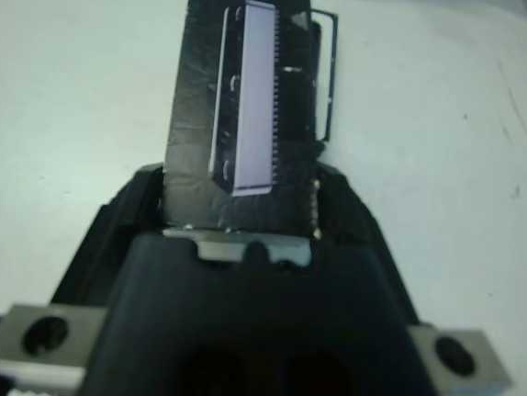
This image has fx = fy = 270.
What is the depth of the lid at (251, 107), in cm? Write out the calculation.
True size ~ 5.5 cm
Opposite edges: (173, 102), (314, 112)
Size in the image = sqrt((314 - 173)**2 + (112 - 102)**2) = 141 px
Distance from the camera = focal length * true size / size in the image = 270 * 5.5 / 141 = 10.5 cm
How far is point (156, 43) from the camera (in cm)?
18.5
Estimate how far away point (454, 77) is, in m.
0.206
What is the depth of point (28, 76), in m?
0.164
